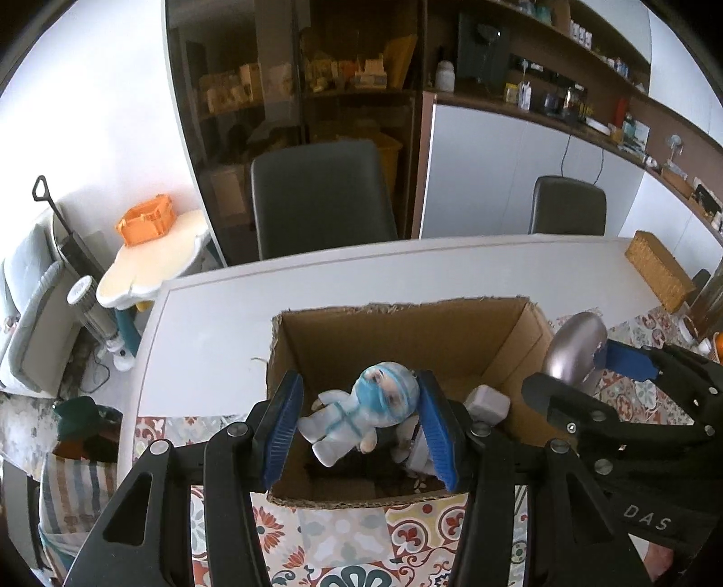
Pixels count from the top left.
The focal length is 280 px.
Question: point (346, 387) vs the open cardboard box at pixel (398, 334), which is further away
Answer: Point (346, 387) is further.

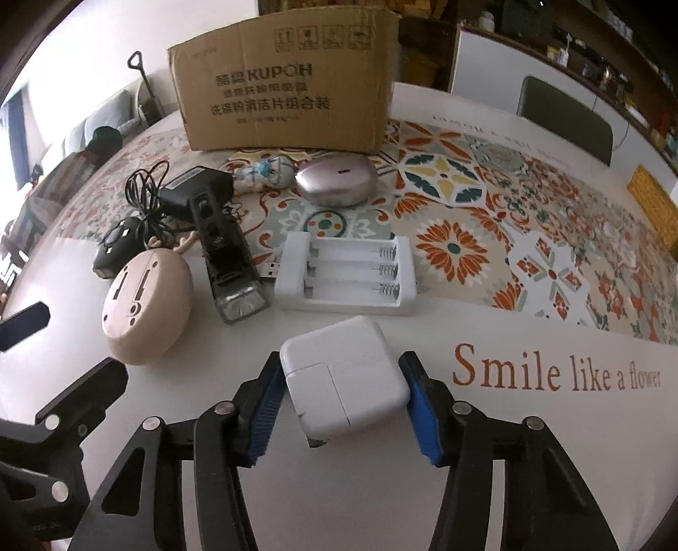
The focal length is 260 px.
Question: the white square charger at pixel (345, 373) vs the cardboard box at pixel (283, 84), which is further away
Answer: The cardboard box is further.

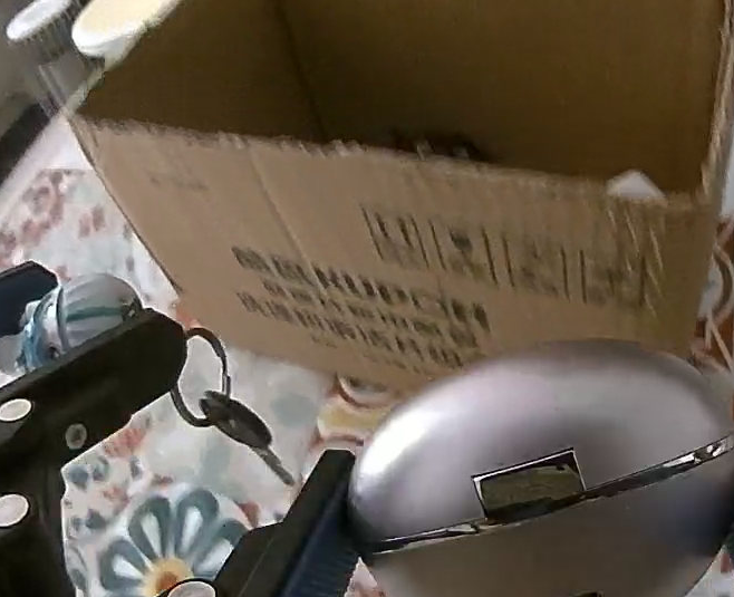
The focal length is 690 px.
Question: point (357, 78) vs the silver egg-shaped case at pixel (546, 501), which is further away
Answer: Point (357, 78) is further.

